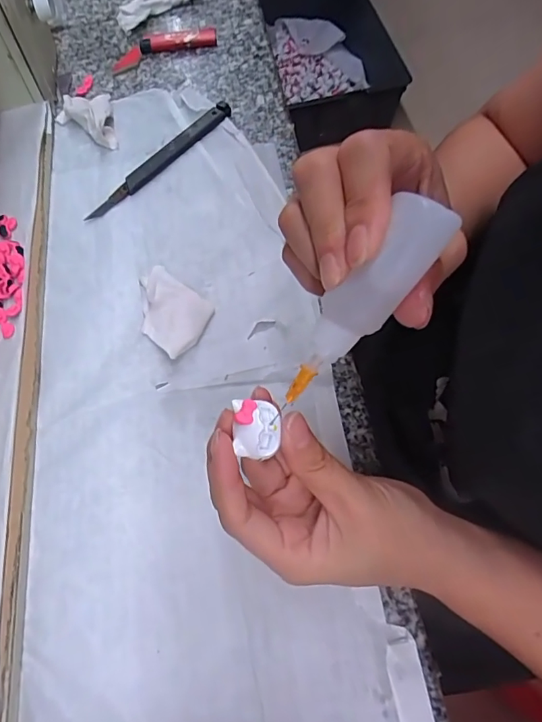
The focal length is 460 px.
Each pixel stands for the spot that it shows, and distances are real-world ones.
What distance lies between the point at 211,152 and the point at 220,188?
4.7 cm

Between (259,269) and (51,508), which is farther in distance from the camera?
(259,269)

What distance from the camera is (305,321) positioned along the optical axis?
33.1 centimetres

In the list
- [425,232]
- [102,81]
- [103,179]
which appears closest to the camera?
[425,232]

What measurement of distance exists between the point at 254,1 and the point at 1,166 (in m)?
0.342

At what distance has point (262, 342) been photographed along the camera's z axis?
32.6 cm

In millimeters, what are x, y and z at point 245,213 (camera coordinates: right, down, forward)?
(-26, -122, 370)

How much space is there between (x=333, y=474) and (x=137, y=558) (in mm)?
141

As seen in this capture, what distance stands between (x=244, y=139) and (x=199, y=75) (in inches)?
4.21

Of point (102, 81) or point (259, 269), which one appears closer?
point (259, 269)

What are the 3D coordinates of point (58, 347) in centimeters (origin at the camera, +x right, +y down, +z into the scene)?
(-16.0, -1.1, 31.5)

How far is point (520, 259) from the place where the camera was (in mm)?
266

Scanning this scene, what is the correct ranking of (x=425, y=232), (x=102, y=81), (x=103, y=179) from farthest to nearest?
(x=102, y=81) → (x=103, y=179) → (x=425, y=232)

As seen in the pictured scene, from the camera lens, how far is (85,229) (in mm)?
354

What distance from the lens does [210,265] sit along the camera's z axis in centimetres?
34.9

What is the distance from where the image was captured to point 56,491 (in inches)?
11.05

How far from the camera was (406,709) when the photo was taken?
0.263m

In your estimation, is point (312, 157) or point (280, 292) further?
point (280, 292)

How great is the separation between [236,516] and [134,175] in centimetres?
30.5

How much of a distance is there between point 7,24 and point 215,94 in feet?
0.618

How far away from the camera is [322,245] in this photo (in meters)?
0.176

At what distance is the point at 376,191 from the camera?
0.164 m

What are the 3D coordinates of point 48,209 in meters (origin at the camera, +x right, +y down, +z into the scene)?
(-0.192, -0.131, 0.356)
